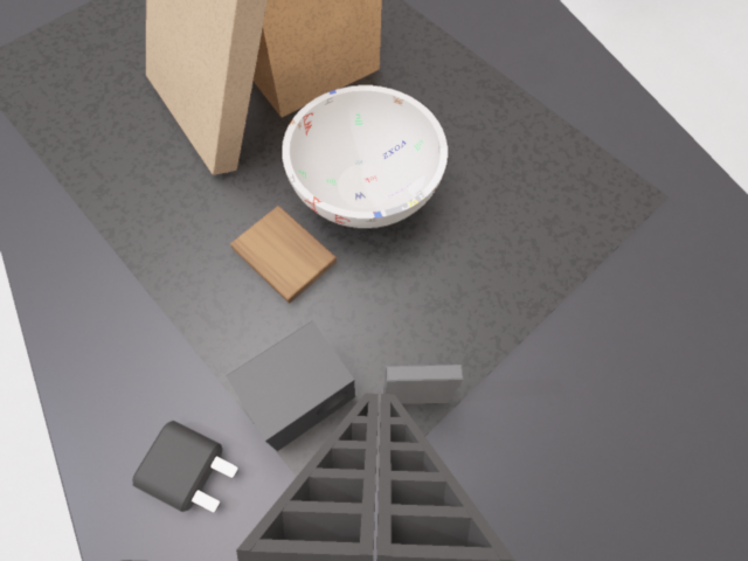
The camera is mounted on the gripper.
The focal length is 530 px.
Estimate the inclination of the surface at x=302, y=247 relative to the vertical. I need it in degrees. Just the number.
90
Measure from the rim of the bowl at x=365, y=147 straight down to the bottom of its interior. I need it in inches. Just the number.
1.9
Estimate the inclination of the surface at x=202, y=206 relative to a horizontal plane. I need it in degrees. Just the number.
0
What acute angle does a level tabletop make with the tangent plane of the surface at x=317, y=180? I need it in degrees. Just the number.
42
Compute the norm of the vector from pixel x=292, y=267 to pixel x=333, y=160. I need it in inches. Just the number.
4.0
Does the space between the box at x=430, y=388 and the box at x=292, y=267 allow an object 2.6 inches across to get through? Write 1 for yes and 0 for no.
1
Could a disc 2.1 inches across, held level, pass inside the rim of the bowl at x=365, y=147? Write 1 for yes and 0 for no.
1
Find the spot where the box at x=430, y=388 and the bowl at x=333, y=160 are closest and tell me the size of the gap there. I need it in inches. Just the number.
4.3
